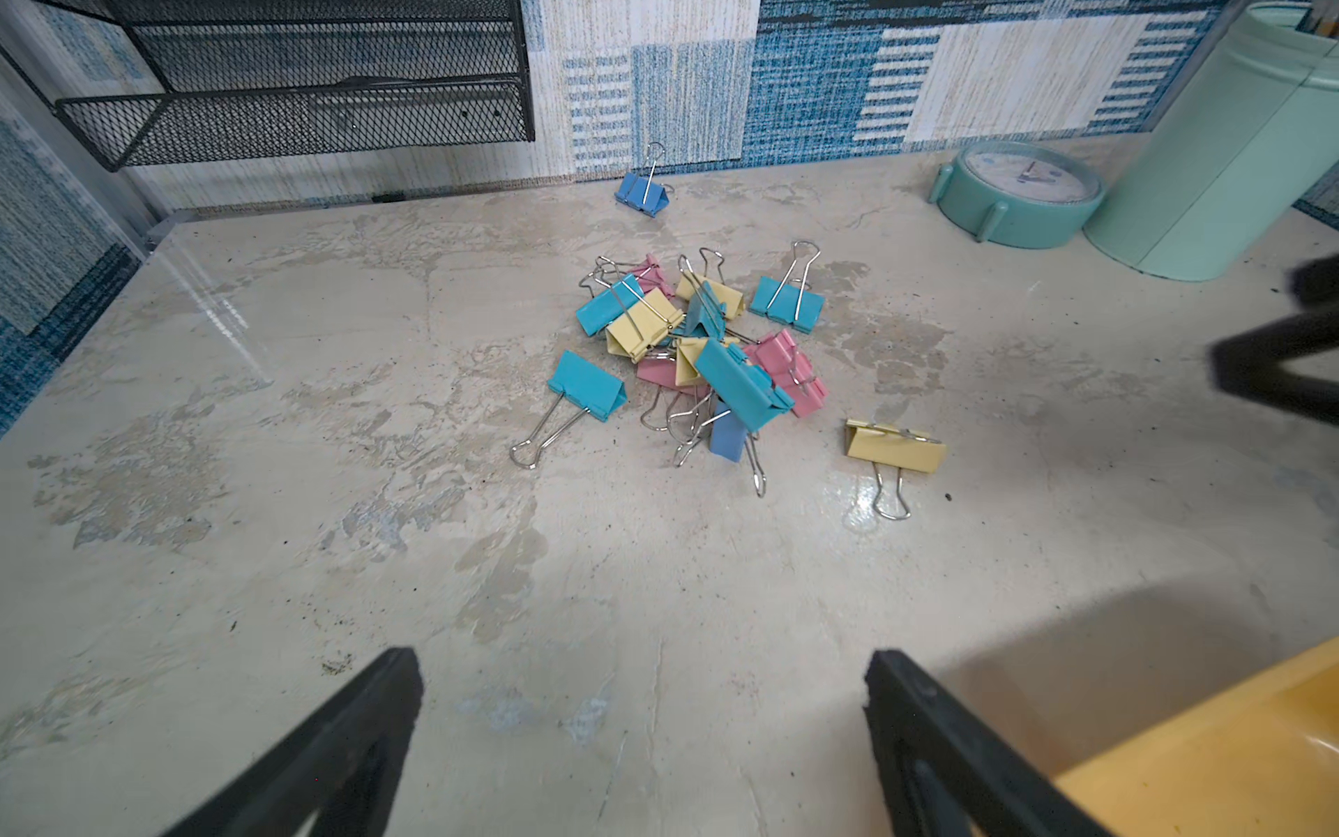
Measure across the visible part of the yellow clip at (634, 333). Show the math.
Actual span ≈ 5.0 cm
Edges: (614, 353), (669, 302)
Span in the image = √((669 - 614)² + (353 - 302)²) = 75 px
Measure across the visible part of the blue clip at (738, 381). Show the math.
Actual span ≈ 5.4 cm
Edges: (704, 346), (774, 418)
Span in the image = √((774 - 704)² + (418 - 346)²) = 100 px
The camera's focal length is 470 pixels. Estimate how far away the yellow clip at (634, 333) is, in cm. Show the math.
Distance = focal length × actual span / span in the image = 470 × 5.0 / 75 = 31.3 cm
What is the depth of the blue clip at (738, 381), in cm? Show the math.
Distance = focal length × actual span / span in the image = 470 × 5.4 / 100 = 25.4 cm
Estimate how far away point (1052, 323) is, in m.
0.361
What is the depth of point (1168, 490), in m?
0.273
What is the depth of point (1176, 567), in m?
0.245
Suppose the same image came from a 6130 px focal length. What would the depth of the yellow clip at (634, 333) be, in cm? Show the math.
Distance = focal length × actual span / span in the image = 6130 × 5.0 / 75 = 408.7 cm
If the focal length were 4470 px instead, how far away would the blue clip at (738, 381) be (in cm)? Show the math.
Distance = focal length × actual span / span in the image = 4470 × 5.4 / 100 = 241.4 cm
